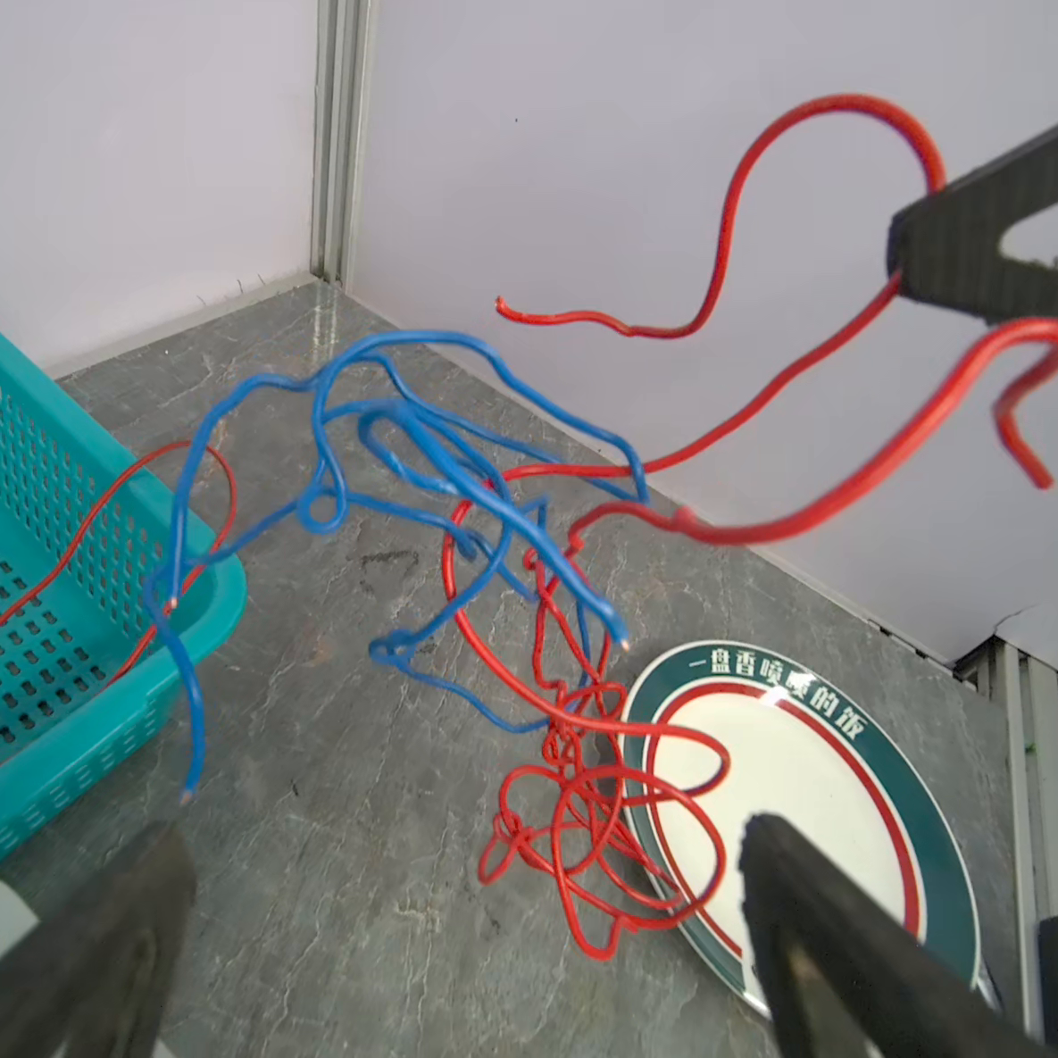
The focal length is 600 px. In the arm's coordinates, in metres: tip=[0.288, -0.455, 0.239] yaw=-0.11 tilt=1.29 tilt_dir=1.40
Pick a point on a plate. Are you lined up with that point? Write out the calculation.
Plate: pixel (820, 770)
Going straight down, the gripper lands: below the picture
Offset right in the picture ≈ 0.274 m
Offset up in the picture ≈ 0.134 m
Picture right, in the arm's axes = (cos(yaw), sin(yaw)) = (cos(-0.11), sin(-0.11)) = (0.994, -0.110)
Picture up, in the arm's axes = (-sin(yaw), cos(yaw)) = (0.110, 0.994)
Move = offset right · picture right + offset up · picture up = 0.274 · (0.994, -0.110) + 0.134 · (0.110, 0.994) = (0.287, 0.103) m
Goal = tip + move = (0.288, -0.455) + (0.287, 0.103) = (0.575, -0.352) m
Distance to move = √(0.287² + 0.103²) = 0.305 m
Lined up (within 0.02 m)? 0.305 ≥ 0.02, so no
